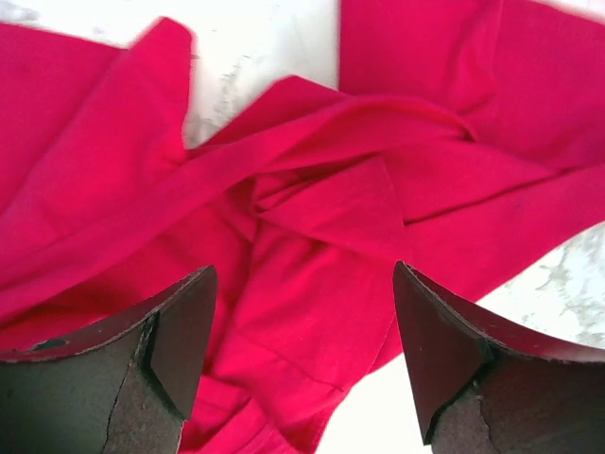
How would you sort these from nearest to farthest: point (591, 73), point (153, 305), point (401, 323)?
point (153, 305) < point (401, 323) < point (591, 73)

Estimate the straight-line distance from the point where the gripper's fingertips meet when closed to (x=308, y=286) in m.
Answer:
0.10

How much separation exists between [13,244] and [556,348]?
27.0 centimetres

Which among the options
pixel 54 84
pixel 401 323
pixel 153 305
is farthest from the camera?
pixel 54 84

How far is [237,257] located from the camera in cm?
23.9

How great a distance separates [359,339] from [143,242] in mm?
155

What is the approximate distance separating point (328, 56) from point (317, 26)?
0.069 ft

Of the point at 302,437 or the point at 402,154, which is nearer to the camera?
the point at 402,154

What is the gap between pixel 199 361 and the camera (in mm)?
124

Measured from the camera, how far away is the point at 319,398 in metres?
0.26

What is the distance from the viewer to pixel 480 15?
0.849 ft

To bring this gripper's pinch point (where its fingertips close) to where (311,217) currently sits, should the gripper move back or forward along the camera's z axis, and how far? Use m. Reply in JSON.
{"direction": "forward", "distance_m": 0.086}

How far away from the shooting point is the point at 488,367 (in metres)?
0.07

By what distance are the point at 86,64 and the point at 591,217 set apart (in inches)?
14.91

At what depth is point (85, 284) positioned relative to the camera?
22.8 cm

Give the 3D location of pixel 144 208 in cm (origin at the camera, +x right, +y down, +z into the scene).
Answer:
(-9.6, -1.2, 21.6)

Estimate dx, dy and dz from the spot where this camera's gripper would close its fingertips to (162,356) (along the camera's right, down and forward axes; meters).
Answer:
(-0.035, 0.013, -0.057)

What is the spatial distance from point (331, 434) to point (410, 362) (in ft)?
0.66

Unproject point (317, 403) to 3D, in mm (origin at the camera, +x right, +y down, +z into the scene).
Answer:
(7, 122, 257)

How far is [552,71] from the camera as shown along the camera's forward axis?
282 millimetres

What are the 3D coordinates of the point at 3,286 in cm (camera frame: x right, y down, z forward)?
(-18.3, 3.5, 22.0)

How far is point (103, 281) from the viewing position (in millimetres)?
230

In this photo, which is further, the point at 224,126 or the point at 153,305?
the point at 224,126

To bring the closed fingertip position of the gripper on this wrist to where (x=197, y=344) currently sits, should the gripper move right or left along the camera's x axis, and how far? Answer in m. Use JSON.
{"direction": "left", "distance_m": 0.034}

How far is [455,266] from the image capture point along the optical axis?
278 millimetres

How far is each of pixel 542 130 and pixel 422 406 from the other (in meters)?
0.26
